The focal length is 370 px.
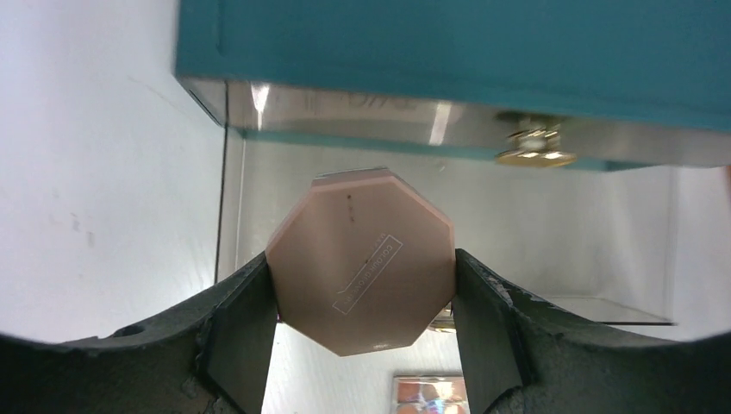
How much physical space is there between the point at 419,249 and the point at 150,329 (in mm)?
78

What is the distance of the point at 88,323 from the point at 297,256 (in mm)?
242

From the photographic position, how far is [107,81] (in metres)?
0.273

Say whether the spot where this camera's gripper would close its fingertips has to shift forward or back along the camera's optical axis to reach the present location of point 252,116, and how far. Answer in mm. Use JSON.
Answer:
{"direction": "forward", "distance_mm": 35}

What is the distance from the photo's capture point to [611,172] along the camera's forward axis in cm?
35.2

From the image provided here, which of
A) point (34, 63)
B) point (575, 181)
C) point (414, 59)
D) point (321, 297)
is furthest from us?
point (575, 181)

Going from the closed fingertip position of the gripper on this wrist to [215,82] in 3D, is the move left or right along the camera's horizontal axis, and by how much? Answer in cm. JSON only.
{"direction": "left", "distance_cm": 5.5}

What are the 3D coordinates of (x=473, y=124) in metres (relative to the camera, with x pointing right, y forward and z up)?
(0.050, 0.181, 0.041)

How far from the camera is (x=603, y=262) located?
13.75 inches

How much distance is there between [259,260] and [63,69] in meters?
0.263

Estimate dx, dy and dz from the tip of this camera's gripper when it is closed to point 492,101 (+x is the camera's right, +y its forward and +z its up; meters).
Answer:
(0.051, 0.002, 0.062)

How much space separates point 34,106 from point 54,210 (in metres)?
0.076

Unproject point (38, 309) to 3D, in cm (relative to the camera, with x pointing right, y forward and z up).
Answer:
(-23.6, 26.1, -7.2)

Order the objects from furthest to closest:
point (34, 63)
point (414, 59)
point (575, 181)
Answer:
1. point (575, 181)
2. point (34, 63)
3. point (414, 59)

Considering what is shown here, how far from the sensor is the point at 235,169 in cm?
28.9

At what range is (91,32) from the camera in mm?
272

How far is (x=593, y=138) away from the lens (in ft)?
0.639

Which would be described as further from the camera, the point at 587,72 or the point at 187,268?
the point at 187,268

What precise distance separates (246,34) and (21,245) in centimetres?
25.4

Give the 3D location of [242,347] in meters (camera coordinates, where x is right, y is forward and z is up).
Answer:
(-0.033, 0.095, -0.036)

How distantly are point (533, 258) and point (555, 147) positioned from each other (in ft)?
0.575

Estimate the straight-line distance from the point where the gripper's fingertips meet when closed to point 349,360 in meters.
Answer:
0.186

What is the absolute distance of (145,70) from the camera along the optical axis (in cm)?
27.8

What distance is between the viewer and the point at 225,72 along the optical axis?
0.432 feet

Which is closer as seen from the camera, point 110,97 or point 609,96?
point 609,96

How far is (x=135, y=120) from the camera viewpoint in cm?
27.6
